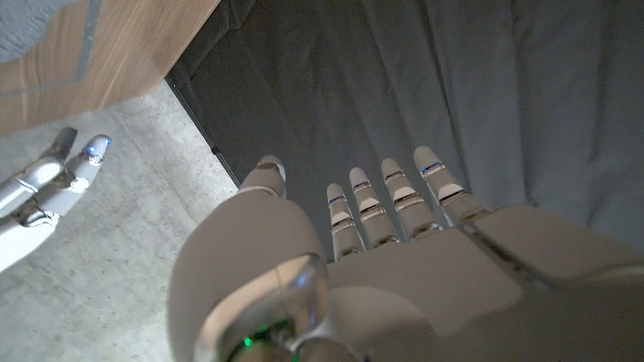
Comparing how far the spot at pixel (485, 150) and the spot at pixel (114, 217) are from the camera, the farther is the spot at pixel (114, 217).
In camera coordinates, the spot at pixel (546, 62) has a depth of 33cm.
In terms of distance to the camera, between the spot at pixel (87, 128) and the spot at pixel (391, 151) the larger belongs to the spot at pixel (87, 128).
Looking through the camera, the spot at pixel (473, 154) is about 43cm away.
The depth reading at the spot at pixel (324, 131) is 55cm.
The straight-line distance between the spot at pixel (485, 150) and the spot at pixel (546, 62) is 14cm.
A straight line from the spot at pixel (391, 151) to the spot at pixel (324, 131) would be 17cm long.
